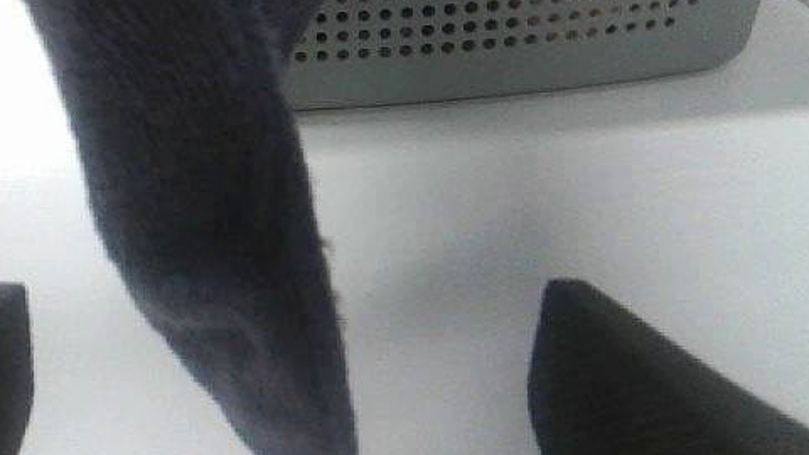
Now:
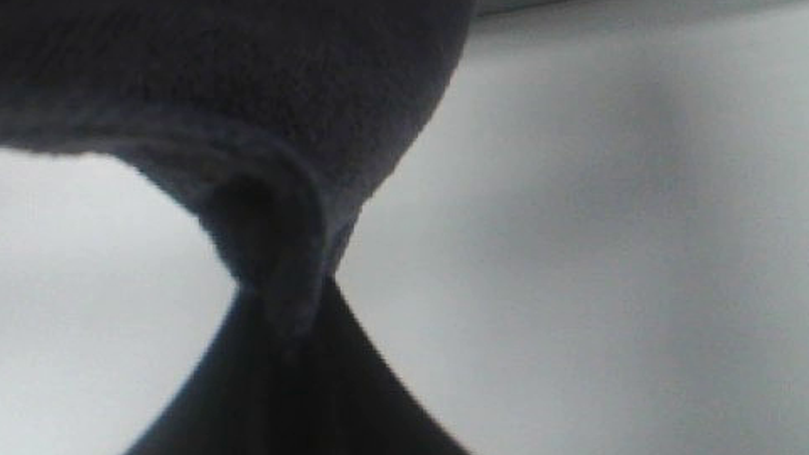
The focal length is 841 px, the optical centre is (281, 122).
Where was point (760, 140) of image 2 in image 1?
[618, 237]
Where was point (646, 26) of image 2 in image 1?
[525, 129]
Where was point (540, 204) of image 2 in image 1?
[418, 283]
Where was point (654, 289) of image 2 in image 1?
[516, 366]
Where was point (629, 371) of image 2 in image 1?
[487, 442]
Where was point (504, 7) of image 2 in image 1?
[400, 102]
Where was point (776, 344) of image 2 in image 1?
hidden
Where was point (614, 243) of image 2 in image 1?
[482, 322]
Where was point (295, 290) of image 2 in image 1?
on the gripper
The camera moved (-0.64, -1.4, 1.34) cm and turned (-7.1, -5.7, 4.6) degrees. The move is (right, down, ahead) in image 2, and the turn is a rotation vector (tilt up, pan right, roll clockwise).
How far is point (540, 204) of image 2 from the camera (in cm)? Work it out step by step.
Match in image 1: (418, 283)
Lens distortion: small
Without the rotation = (418, 283) rotated by (7.1, 5.7, -4.6) degrees = (511, 164)
Disparity in y = 164 − 204 = -40 px
Pixels from centre = 164 − 122 = 42 px
Depth = (focal length × move down − pixels from centre × move ahead) / disparity = (841 × (-1.4) − 42 × 1.34) / (-40) = (-1177.4 − 56.28) / (-40) = -1233.68 / (-40) = 30.8 cm
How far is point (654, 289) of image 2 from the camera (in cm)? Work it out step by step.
Match in image 1: (516, 366)
Lens distortion: small
Without the rotation = (516, 366) rotated by (7.1, 5.7, -4.6) degrees = (616, 240)
Disparity in y = 240 − 289 = -49 px
Pixels from centre = 240 − 122 = 118 px
Depth = (focal length × move down − pixels from centre × move ahead) / disparity = (841 × (-1.4) − 118 × 1.34) / (-49) = (-1177.4 − 158.12) / (-49) = -1335.52 / (-49) = 27.3 cm
